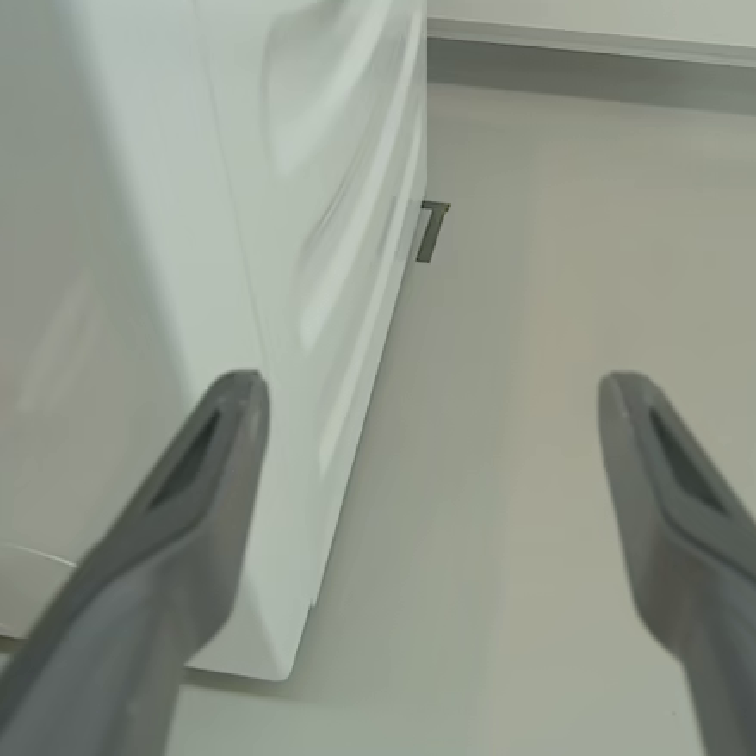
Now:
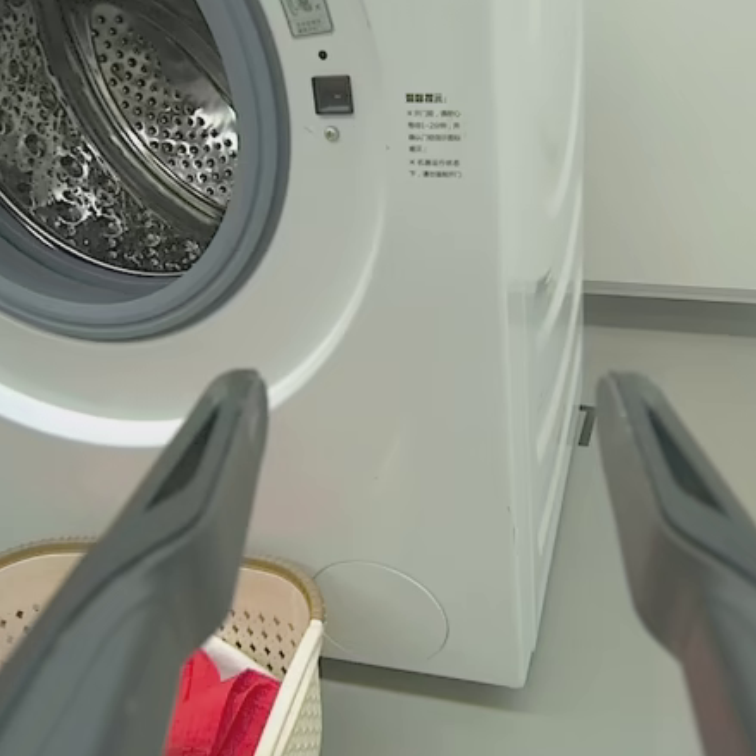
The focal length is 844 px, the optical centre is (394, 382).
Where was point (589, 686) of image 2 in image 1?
[393, 651]
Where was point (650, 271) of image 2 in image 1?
[527, 4]
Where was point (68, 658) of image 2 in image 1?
on the gripper
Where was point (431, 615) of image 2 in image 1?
hidden
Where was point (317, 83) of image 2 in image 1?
out of view
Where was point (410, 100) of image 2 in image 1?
out of view
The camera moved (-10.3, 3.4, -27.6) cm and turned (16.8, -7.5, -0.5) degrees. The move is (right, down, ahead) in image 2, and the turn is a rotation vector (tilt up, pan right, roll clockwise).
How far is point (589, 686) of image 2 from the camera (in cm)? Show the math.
Match in image 1: (393, 651)
Lens distortion: small
With the camera's turn undone = (393, 651) rotated by (-16.8, 7.5, 0.5) degrees = (510, 967)
Disparity in y = 967 - 686 = 281 px
Pixels from centre = 967 - 382 = 585 px
Depth = (focal length × move down - pixels from centre × move ahead) / disparity = (844 × 3.4 - 585 × (-27.6)) / 281 = (2869.6 - (-16146)) / 281 = 19015.6 / 281 = 67.7 cm
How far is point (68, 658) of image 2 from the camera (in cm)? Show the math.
Match in image 1: it moves with the camera, so can't triangulate
Estimated depth ≈ 7.2 cm
